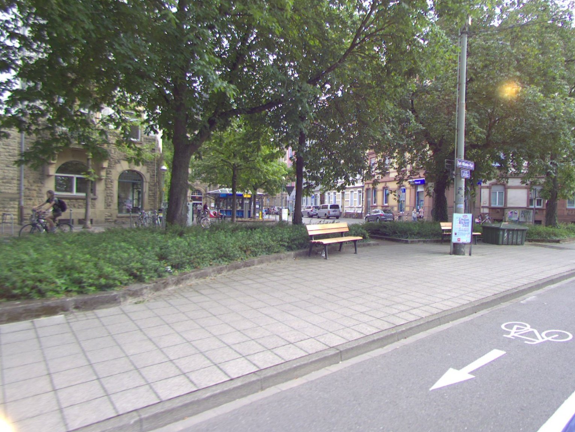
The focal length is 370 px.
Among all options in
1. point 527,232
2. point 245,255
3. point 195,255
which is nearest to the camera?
point 195,255

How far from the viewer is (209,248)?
25.1ft

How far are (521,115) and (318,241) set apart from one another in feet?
36.3

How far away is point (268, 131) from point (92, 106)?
12.4 m

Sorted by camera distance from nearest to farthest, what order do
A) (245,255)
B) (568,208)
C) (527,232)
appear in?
(245,255) < (527,232) < (568,208)

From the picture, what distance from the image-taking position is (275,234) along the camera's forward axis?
32.0ft

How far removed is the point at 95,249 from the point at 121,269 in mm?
799

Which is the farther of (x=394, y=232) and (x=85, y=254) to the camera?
(x=394, y=232)

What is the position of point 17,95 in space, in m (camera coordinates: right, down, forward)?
(-4.77, -2.05, 6.78)

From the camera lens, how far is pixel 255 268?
25.4ft

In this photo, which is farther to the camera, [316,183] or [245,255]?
[316,183]

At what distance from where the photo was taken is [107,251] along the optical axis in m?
5.76

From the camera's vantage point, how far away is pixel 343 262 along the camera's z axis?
894 centimetres

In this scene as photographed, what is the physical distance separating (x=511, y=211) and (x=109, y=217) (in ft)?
110

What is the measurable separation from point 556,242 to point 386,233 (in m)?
7.62

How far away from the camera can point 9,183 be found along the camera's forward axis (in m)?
20.2

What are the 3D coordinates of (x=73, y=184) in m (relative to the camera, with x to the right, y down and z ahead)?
(-14.92, -2.13, 26.70)

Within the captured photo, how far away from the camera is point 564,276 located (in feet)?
28.4

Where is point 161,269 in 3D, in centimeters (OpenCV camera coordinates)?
(-197, 80, 594)

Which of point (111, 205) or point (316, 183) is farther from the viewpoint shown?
point (111, 205)

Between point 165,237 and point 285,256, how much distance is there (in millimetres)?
2862

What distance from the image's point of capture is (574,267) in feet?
31.5

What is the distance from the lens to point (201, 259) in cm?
705
